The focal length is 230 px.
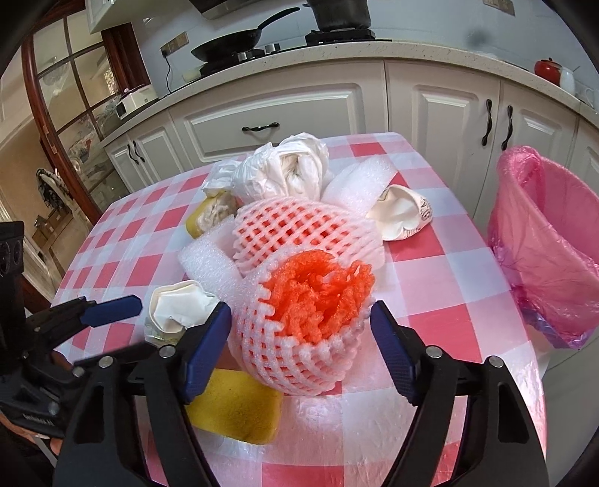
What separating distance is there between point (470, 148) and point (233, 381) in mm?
671

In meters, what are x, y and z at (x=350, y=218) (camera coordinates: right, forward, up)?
(0.034, 0.157, 0.020)

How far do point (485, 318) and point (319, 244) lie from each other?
0.158 m

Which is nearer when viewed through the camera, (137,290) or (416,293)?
(416,293)

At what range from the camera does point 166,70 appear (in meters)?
0.977

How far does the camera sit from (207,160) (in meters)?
0.789

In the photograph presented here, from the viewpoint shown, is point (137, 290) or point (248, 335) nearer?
point (248, 335)

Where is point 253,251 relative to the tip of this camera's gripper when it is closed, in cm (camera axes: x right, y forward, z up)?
(-3.7, 4.1, 3.3)

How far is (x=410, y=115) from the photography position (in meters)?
0.452

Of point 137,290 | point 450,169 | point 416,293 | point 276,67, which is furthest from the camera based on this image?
point 450,169

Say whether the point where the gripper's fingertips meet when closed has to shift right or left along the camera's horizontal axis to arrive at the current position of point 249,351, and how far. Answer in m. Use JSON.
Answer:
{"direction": "left", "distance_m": 0.027}

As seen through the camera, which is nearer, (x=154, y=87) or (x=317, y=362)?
(x=317, y=362)

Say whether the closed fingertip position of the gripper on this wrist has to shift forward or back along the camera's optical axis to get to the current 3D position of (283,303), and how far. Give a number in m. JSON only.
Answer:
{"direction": "back", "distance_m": 0.026}

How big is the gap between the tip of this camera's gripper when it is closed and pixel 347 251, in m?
0.049

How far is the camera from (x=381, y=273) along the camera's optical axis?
20.1 cm

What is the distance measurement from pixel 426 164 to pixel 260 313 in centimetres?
34.2

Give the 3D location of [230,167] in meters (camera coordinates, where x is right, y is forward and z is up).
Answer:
(-0.073, 0.221, 0.082)

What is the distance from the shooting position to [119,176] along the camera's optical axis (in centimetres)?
108.4

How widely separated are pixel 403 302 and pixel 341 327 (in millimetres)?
95

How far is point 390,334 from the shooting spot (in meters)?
0.090

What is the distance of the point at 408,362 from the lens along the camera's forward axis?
71mm

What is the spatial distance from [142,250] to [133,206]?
227mm

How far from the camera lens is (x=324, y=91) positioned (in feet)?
1.594

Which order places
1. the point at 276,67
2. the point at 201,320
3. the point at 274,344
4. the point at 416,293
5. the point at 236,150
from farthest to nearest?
the point at 236,150, the point at 276,67, the point at 416,293, the point at 201,320, the point at 274,344

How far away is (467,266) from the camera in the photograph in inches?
7.17

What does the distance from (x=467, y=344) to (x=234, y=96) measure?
741 mm

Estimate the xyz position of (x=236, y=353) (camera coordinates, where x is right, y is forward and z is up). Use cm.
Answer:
(-3.5, 11.2, -5.7)
